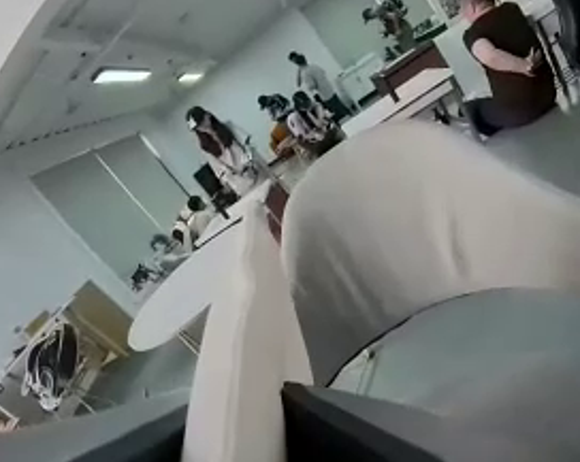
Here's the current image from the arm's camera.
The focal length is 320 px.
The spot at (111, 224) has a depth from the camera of 436 centimetres.
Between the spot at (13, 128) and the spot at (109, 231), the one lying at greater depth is the spot at (109, 231).
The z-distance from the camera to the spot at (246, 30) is 499 centimetres.
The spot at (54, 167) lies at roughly 380 centimetres from the camera.
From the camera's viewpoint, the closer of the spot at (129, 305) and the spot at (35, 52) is the spot at (35, 52).
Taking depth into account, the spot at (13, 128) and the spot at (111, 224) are 193 centimetres apart.
